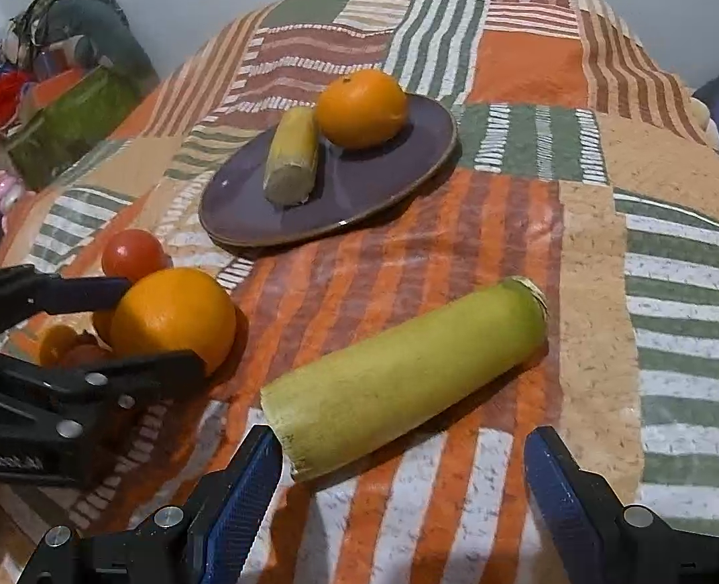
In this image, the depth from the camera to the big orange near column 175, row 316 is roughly 6.6 in.
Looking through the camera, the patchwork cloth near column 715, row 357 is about 5.1 in away.
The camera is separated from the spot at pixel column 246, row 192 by 11.7 in.
